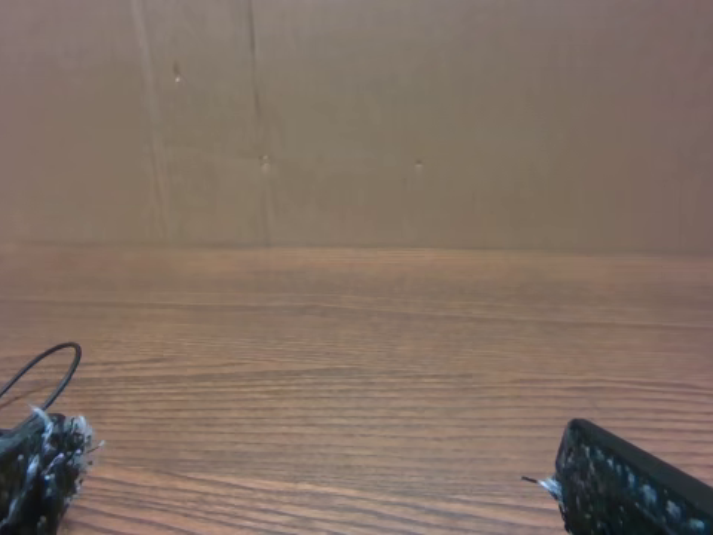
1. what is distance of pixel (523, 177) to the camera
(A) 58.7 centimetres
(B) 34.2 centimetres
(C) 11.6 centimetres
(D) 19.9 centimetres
(A)
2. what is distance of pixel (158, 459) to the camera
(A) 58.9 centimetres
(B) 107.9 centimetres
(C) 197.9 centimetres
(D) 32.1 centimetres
(D)
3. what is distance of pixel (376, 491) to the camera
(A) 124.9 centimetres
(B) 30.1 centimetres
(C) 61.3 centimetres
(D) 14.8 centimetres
(B)
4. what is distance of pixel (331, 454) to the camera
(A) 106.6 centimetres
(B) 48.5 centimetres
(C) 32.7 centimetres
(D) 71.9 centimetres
(C)
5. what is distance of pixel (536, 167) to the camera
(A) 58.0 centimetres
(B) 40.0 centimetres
(A)
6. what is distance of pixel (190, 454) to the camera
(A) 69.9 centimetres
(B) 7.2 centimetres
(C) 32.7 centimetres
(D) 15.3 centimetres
(C)
